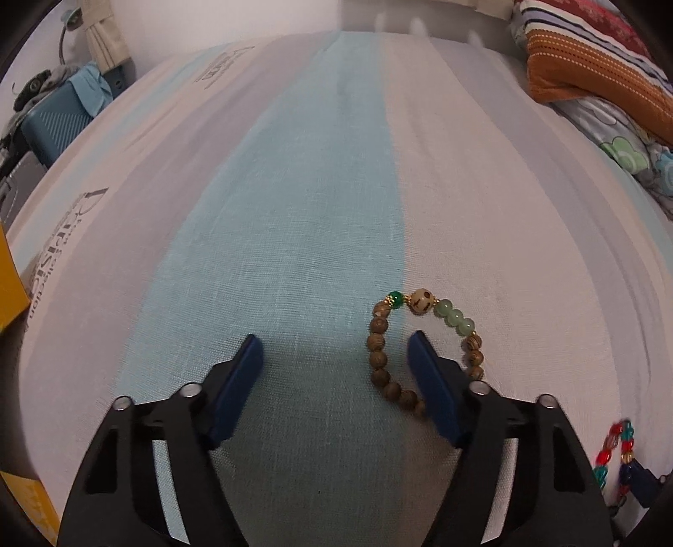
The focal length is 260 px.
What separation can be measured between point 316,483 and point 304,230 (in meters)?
0.13

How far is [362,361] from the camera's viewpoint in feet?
0.34

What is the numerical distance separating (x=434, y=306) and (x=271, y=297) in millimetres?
78

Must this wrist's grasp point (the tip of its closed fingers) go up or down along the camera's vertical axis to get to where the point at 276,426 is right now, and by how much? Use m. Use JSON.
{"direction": "down", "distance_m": 0.026}

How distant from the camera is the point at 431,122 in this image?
0.22 m

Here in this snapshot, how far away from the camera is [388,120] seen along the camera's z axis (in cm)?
22.3

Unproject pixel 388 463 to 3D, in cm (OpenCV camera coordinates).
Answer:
(2.1, 7.2, 8.0)

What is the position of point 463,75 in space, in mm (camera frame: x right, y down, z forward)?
(246, -385, 336)

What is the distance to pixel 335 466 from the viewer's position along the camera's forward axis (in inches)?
3.18

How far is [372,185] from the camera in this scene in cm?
16.5

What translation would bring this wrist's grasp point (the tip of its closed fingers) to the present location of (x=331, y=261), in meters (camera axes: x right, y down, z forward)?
(-0.001, -0.042, 0.002)

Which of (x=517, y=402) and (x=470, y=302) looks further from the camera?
(x=470, y=302)

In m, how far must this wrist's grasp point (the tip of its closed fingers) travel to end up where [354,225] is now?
0.07

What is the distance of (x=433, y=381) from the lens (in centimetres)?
7.9

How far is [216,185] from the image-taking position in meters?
0.18

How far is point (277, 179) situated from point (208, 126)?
0.18 meters

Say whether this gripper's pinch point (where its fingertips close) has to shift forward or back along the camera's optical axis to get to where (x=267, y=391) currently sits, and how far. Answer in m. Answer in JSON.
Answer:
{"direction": "back", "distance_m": 0.032}

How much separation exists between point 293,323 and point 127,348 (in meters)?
0.10

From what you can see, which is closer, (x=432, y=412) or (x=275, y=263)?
(x=432, y=412)

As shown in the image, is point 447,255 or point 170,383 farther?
point 447,255

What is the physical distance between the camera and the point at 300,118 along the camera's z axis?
0.23 meters

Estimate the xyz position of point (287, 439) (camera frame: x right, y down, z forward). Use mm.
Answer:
(-19, 65, 88)

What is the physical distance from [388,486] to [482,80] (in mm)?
596

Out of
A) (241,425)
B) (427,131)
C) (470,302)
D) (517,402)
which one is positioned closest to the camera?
(517,402)

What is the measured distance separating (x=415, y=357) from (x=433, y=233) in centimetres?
7.7

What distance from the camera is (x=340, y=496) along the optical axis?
0.07 m

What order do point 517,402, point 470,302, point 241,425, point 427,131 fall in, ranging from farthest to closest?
point 427,131, point 470,302, point 241,425, point 517,402
